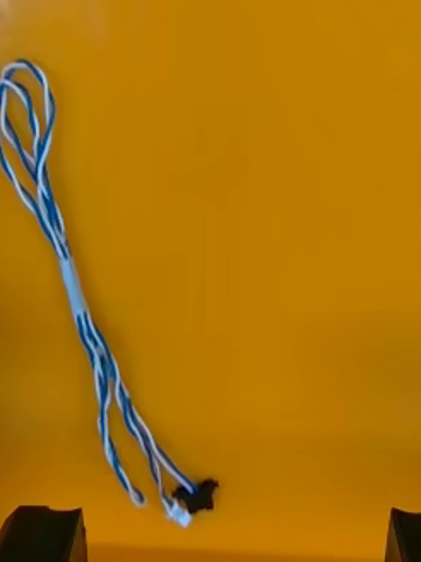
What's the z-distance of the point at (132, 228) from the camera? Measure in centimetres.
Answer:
Estimated at 20.6 cm.
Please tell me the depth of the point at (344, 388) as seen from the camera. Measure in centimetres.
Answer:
Close to 22.1 cm.
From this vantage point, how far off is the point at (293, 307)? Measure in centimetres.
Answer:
Its depth is about 21.2 cm.
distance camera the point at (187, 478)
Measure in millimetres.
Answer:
Roughly 235 mm from the viewpoint.
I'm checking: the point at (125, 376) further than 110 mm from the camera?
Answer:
yep
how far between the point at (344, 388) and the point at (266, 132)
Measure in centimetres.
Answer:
Around 8.6 cm.
